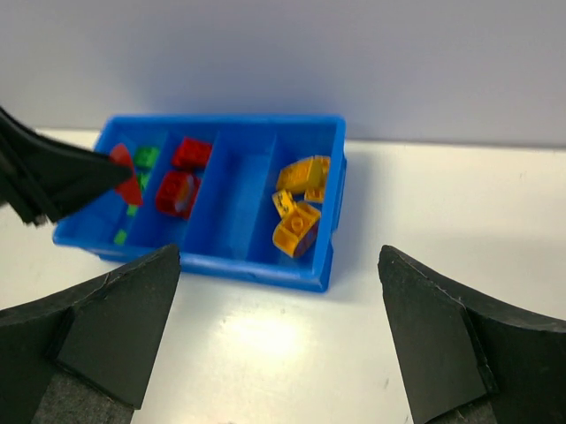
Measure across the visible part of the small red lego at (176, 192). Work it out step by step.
True size ~ 6.2 cm
Opposite edges: (170, 215), (183, 172)
Size in the image = sqrt((183 - 170)**2 + (215 - 172)**2) = 45 px
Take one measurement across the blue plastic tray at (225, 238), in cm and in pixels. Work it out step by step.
True size ~ 20.3 cm
Opposite edges: (189, 271), (213, 115)
Size in the image = sqrt((213 - 189)**2 + (271 - 115)**2) = 158 px
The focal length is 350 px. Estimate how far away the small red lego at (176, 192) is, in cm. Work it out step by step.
Distance = focal length * true size / size in the image = 350 * 6.2 / 45 = 48.2 cm
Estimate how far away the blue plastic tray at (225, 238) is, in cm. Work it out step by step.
Distance = focal length * true size / size in the image = 350 * 20.3 / 158 = 45.0 cm
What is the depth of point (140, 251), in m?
0.391
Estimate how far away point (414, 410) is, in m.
0.107
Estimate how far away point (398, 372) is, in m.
0.357
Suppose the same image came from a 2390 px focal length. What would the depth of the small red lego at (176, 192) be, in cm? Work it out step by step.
Distance = focal length * true size / size in the image = 2390 * 6.2 / 45 = 329.3 cm
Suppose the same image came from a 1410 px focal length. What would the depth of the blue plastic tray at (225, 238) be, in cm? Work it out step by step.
Distance = focal length * true size / size in the image = 1410 * 20.3 / 158 = 181.2 cm
